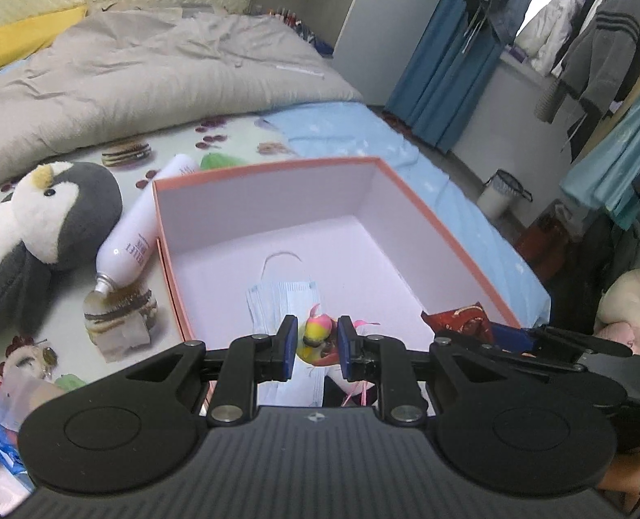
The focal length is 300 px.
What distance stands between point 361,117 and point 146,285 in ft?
2.310

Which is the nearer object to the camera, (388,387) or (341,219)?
(388,387)

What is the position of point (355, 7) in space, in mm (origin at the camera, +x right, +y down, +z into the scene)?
(206, -1453, 1304)

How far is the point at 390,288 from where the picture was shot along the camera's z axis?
1.389 ft

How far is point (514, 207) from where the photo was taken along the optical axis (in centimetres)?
183.9

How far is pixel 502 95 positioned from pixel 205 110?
6.736 ft

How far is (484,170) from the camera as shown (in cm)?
196.7

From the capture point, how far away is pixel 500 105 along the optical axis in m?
1.670

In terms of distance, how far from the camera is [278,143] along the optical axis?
0.570m

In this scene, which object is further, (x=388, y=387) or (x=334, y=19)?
(x=334, y=19)

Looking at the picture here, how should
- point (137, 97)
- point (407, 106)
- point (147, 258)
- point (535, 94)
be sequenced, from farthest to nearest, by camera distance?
point (407, 106)
point (535, 94)
point (137, 97)
point (147, 258)

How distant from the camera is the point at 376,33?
5.080 feet

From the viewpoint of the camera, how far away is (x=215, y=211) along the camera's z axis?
0.341 meters

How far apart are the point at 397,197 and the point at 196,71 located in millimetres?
468

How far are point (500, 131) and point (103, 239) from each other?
2304mm

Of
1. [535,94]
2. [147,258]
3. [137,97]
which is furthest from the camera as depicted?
[535,94]

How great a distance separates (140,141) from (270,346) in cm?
54.0

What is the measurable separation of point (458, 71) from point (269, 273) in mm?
2103

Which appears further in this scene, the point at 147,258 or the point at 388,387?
the point at 147,258

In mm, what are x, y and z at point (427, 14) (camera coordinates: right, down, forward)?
(777, -1748, 1549)

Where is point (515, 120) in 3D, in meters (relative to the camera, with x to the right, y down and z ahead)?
(1.356, -0.949, 1.619)

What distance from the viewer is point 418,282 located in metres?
0.411

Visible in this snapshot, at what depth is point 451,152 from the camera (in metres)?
2.149
